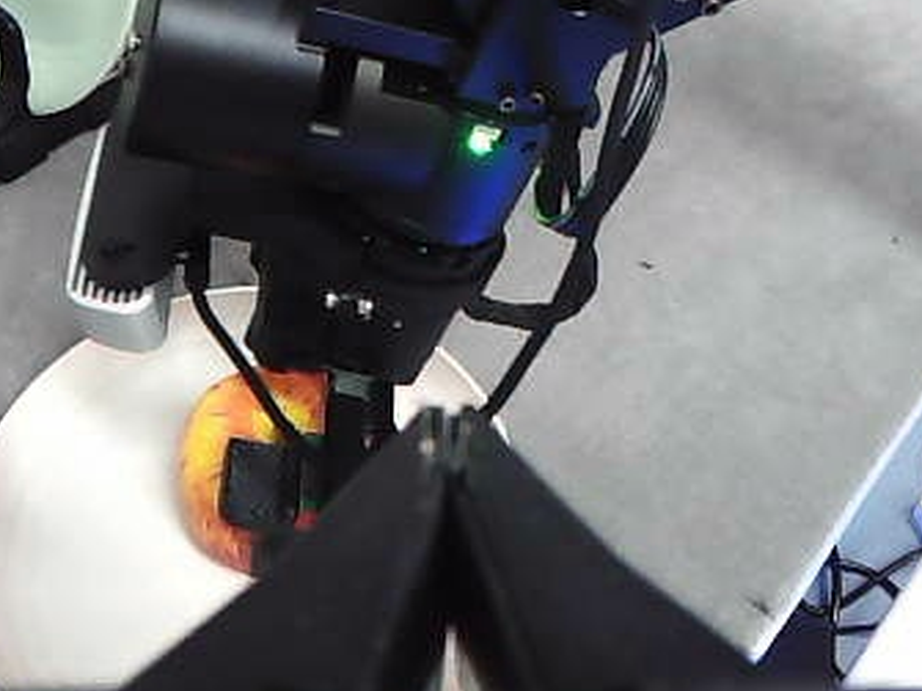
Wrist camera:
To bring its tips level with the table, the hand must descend 32.9 cm.
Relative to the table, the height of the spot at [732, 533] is 0.0 cm.
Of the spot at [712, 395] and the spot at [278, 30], the spot at [278, 30] is higher.
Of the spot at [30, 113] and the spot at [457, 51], the spot at [30, 113] is lower.
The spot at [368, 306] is 14.7 cm above the table.
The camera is 44.7 cm above the table.
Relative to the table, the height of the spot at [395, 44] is 24.5 cm.
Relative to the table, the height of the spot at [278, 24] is 24.7 cm.
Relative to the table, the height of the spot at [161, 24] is 25.0 cm.
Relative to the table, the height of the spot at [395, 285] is 16.0 cm.
